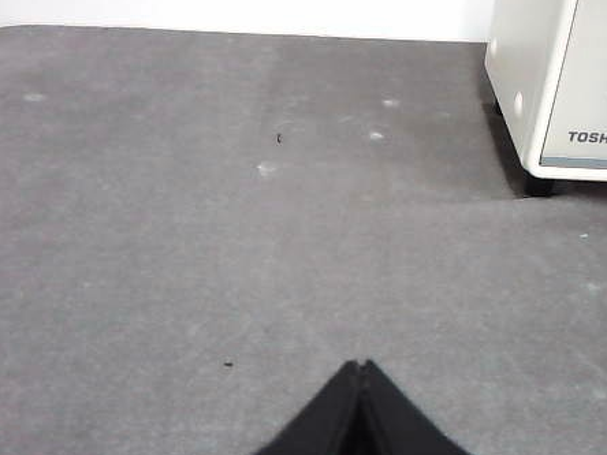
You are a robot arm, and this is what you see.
<question>quick q: the point at (x=254, y=421) farther from cam than the point at (x=416, y=168)?</question>
<answer>No</answer>
<question>How far back is the point at (x=442, y=168) relative to the point at (x=595, y=443), as seen by the camera?</question>
<answer>7.8 inches</answer>
<question>Which of these is closer to the viewer: the point at (x=470, y=294) or the point at (x=451, y=2)?</question>
<answer>The point at (x=470, y=294)</answer>
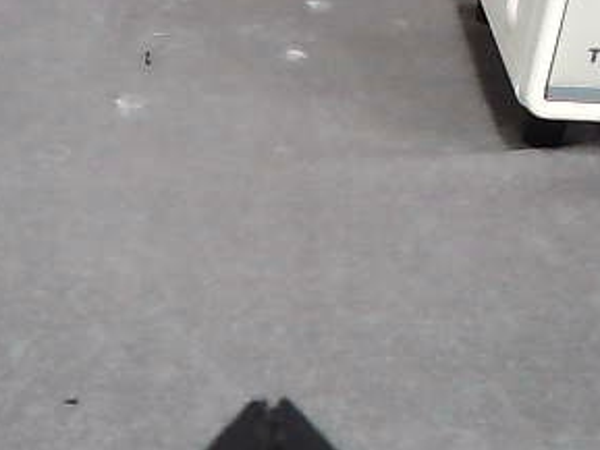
<question>quick q: the point at (x=92, y=254) farther from cam than the point at (x=412, y=15)?</question>
<answer>No</answer>
<question>Which of these is closer to the viewer: the point at (x=598, y=247) or the point at (x=131, y=75)?</question>
<answer>The point at (x=598, y=247)</answer>
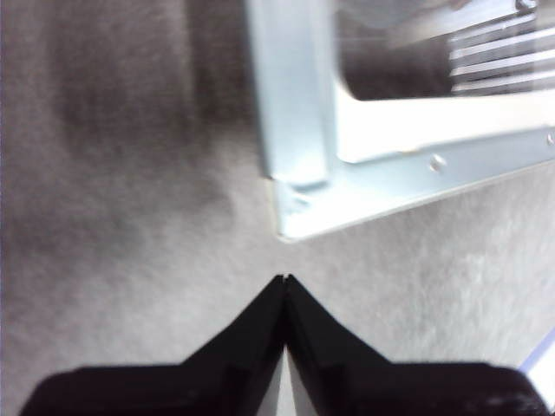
<question>quick q: the point at (x=48, y=35) farther from cam than the point at (x=165, y=55)?</question>
<answer>No</answer>
<question>Which of these is closer to the viewer: the point at (x=302, y=182) or the point at (x=162, y=274)?</question>
<answer>The point at (x=302, y=182)</answer>
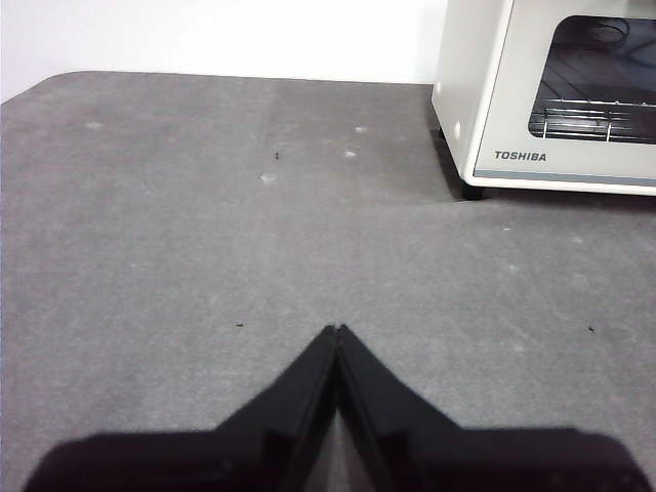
<question>quick q: the point at (x=288, y=293) farther from cam than the point at (x=121, y=178)?</question>
<answer>No</answer>
<question>Which of these is closer to the viewer: the point at (x=66, y=373) or the point at (x=394, y=457)?</question>
<answer>The point at (x=394, y=457)</answer>
